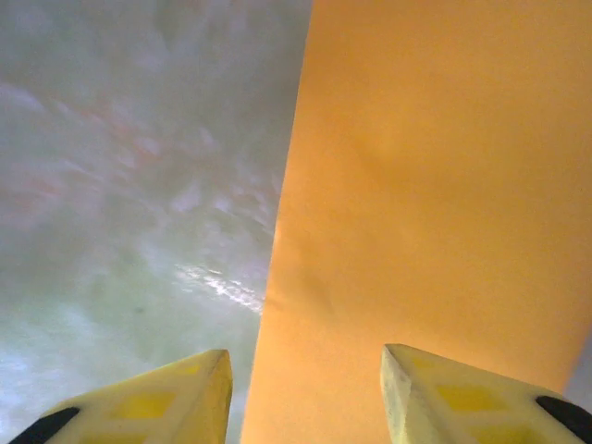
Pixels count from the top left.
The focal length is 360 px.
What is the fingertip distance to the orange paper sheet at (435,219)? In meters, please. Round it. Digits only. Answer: 0.06
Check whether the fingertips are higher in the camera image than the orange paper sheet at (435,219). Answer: no
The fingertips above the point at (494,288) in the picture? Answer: no
